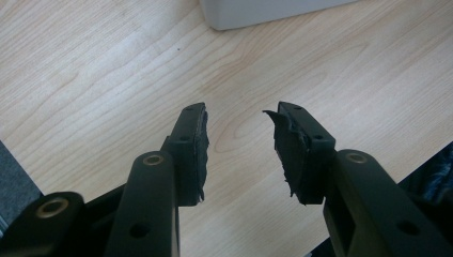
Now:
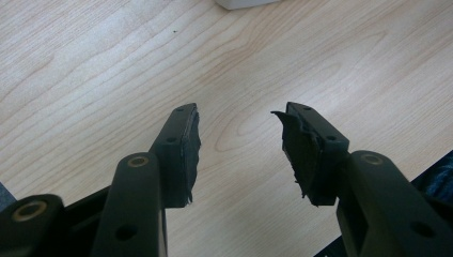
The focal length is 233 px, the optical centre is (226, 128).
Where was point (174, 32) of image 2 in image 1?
[178, 50]
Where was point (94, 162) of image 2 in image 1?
[109, 162]
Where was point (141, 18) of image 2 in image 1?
[150, 39]
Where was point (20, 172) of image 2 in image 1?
[48, 171]
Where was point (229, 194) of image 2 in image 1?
[227, 191]
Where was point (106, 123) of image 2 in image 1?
[120, 128]
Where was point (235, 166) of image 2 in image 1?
[233, 166]
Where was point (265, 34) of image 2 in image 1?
[257, 49]
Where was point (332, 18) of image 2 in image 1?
[317, 33]
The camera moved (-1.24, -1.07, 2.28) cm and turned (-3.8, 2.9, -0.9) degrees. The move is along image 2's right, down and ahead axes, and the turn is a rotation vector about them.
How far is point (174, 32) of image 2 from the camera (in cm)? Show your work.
In image 1: (178, 50)
Lens distortion: small
Without the rotation = (178, 50) rotated by (3.8, -2.9, 0.9) degrees = (166, 30)
Disparity in x = 166 - 174 = -8 px, too small to triangulate
Depth: about 17.6 cm
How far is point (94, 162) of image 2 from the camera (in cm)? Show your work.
In image 1: (109, 162)
Lens distortion: small
Without the rotation = (109, 162) rotated by (3.8, -2.9, 0.9) degrees = (94, 145)
Disparity in y = 145 - 162 = -17 px
Pixels from centre = 145 - 128 = 17 px
Depth = (focal length * move down - pixels from centre * move ahead) / disparity = (233 * (-1.07) - 17 * 2.28) / (-17) = (-249.31 - 38.76) / (-17) = -288.07 / (-17) = 16.9 cm
